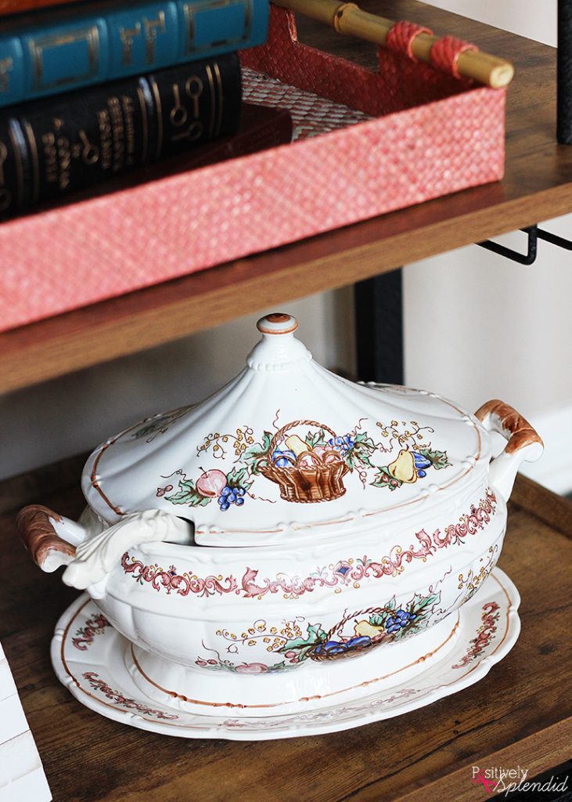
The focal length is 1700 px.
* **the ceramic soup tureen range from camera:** 106.4 cm
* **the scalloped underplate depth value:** 116.2 cm
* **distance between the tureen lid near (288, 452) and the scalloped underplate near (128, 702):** 21.5 cm
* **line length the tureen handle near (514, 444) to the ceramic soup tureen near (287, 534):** 19.7 cm
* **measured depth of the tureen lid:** 109.6 cm
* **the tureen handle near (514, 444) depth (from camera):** 117.1 cm
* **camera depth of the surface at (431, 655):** 118.9 cm
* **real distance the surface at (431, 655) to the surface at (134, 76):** 46.9 cm
